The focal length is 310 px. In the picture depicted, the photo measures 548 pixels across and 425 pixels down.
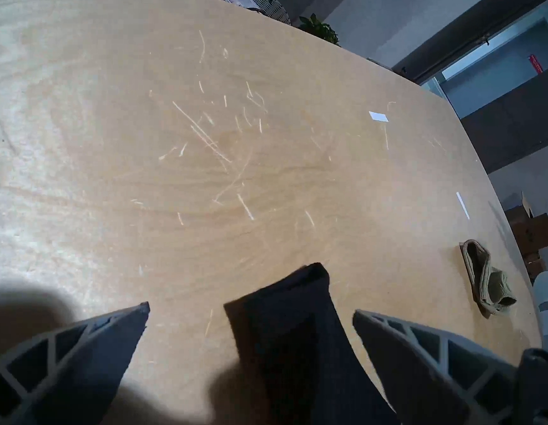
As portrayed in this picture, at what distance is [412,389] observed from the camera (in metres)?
0.074

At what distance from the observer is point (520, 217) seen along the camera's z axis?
299.8cm

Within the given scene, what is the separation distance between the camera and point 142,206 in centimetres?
13.1

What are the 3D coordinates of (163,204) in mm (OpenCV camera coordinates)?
(-51, -4, 138)

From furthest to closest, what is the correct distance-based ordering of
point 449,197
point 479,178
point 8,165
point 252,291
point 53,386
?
point 479,178 > point 449,197 > point 252,291 > point 8,165 > point 53,386

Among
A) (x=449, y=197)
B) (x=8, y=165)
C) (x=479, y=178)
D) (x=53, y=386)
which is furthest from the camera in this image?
(x=479, y=178)

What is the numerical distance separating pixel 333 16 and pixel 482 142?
2703mm

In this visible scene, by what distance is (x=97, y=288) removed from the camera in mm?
106

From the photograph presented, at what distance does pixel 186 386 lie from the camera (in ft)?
0.369

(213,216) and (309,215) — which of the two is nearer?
(213,216)

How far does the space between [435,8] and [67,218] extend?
11.100 ft

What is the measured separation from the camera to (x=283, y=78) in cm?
25.4

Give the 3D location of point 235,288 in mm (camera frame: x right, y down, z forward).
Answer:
(-18, 36, 146)

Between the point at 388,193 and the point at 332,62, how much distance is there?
160 mm

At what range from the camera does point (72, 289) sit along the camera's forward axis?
0.100 metres

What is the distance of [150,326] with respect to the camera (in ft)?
0.372

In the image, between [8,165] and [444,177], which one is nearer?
[8,165]

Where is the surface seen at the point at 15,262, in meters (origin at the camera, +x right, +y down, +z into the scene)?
(-0.088, 0.016, 0.091)

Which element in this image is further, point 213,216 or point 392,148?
point 392,148

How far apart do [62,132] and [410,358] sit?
0.151 meters

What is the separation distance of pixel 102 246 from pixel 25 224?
29 mm

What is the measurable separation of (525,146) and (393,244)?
13.806ft

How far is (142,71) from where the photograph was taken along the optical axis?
161 mm
